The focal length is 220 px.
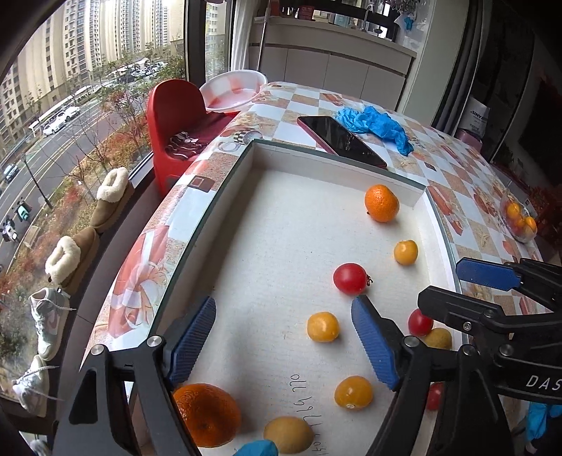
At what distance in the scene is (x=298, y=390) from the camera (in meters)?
0.111

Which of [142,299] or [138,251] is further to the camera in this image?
[138,251]

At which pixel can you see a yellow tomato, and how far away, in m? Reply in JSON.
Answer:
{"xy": [323, 327], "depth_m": 0.122}

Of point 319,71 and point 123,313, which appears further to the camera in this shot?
point 319,71

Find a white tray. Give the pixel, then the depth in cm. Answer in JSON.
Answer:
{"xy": [436, 217], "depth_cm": 18.5}

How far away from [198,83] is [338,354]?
1392 millimetres

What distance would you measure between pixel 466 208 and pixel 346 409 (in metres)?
0.350

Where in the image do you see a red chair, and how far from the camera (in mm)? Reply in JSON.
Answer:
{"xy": [176, 119], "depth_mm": 680}

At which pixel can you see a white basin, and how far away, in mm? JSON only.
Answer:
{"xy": [232, 91], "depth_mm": 1053}

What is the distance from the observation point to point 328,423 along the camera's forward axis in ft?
0.322

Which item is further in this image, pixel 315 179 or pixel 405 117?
pixel 405 117

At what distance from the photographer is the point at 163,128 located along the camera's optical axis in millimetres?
632

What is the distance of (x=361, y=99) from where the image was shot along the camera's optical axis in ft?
4.210

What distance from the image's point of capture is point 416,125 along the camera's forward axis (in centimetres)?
47.4

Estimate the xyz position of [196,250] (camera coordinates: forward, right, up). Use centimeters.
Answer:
(14.1, -6.0, -0.7)

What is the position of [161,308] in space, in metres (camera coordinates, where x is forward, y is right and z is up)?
(0.104, -0.069, -0.039)

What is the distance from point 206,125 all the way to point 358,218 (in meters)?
0.851

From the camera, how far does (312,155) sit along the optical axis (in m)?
0.217

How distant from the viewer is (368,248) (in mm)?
185

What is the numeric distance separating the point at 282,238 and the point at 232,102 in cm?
117.5

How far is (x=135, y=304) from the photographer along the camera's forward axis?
0.129 metres
